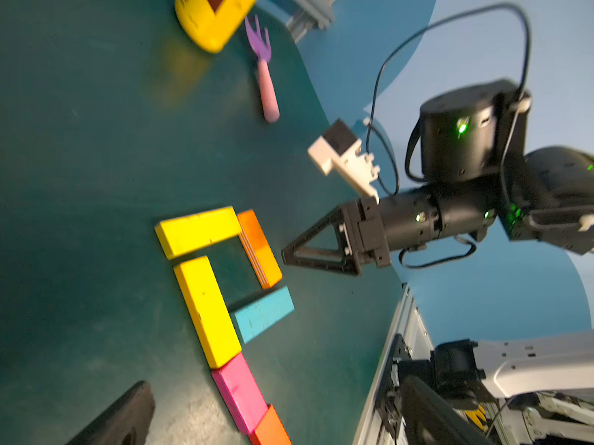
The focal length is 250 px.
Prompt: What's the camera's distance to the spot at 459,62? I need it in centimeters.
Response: 53.7 centimeters

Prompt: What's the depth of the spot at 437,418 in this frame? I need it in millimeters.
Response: 67 millimeters

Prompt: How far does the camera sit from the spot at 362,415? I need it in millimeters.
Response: 359 millimeters

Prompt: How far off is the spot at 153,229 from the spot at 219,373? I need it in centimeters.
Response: 12.8 centimeters

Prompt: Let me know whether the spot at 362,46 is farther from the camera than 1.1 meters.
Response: no

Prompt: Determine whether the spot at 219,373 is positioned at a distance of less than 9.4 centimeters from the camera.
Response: no

